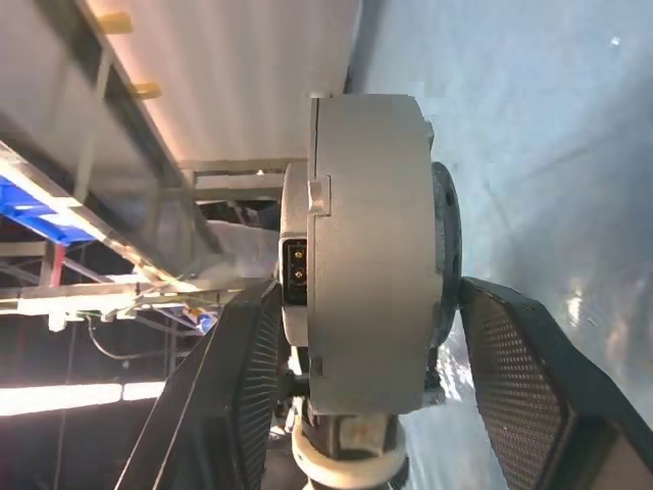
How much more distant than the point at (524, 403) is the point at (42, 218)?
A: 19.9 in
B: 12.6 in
A
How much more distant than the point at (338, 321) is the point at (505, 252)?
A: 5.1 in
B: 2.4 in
A
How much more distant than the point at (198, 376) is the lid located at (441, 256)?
0.8 in
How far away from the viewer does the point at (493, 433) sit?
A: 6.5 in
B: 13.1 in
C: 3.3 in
C
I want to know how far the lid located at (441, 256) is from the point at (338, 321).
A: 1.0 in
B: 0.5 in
A
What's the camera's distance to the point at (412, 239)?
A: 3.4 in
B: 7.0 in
A
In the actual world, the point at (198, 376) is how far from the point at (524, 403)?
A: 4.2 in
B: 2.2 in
B
